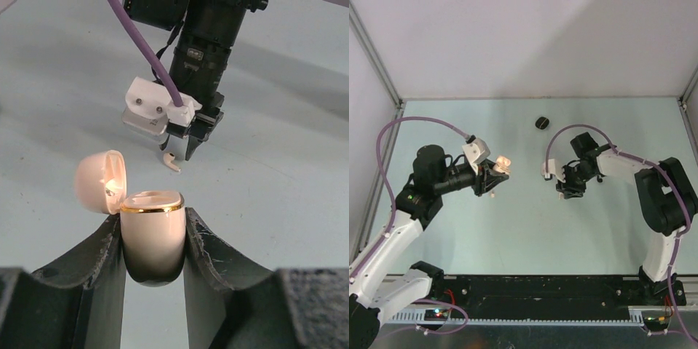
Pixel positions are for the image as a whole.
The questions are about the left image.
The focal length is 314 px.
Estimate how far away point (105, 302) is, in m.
0.076
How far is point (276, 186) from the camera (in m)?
0.428
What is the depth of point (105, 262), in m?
0.083
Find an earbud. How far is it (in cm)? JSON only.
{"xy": [169, 163], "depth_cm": 44.0}
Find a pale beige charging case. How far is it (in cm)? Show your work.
Location: (153, 233)
Endpoints: (99, 153), (180, 270)
Size in pixels = √((180 − 99)² + (270 − 153)²) = 142 px
True size ≈ 4.9 cm
Depth = focal length × true size / size in pixels = 314 × 4.9 / 142 = 10.8 cm
